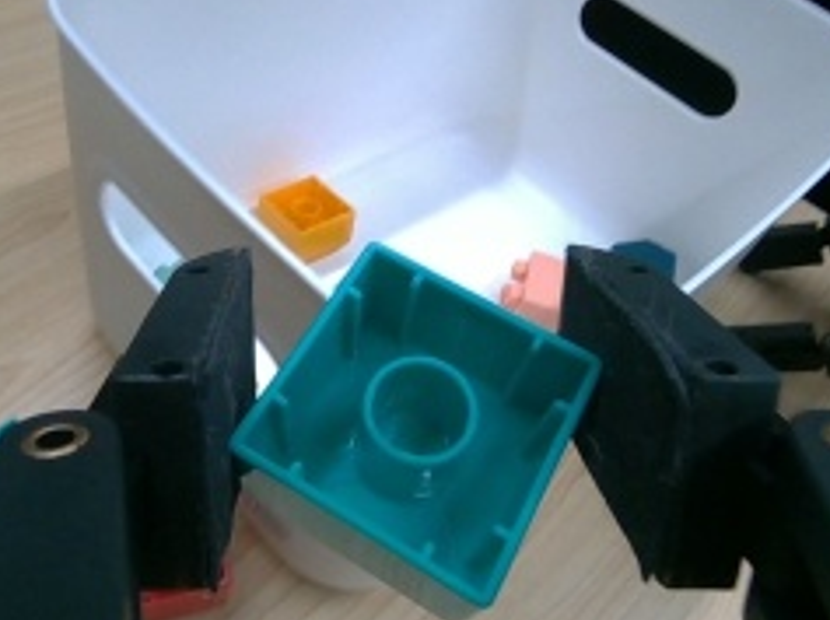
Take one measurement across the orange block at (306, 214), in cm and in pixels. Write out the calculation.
Actual size ≈ 3.9 cm
Edge pixels: (278, 186), (340, 248)
Apparent size = √((340 - 278)² + (248 - 186)²) = 88 px
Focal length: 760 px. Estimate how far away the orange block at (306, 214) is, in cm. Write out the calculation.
Depth = focal length × actual size / apparent size = 760 × 3.9 / 88 = 33.7 cm
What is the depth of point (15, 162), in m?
0.358
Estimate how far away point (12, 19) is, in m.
0.428
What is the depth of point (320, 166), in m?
0.373
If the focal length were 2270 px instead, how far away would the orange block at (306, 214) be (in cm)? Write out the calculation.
Depth = focal length × actual size / apparent size = 2270 × 3.9 / 88 = 100.6 cm
